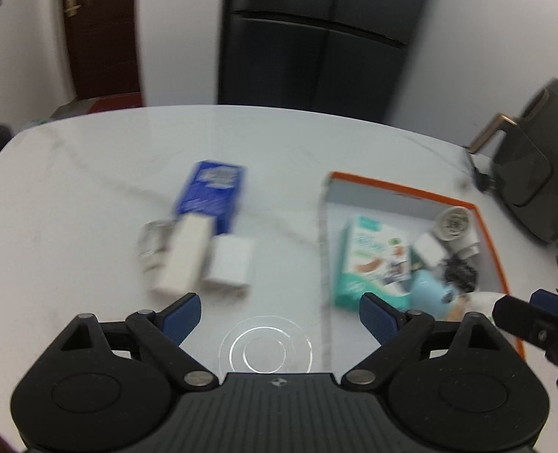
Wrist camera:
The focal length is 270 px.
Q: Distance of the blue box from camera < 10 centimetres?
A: No
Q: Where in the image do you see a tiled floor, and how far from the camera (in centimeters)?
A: I can't tell, because I don't see any tiled floor.
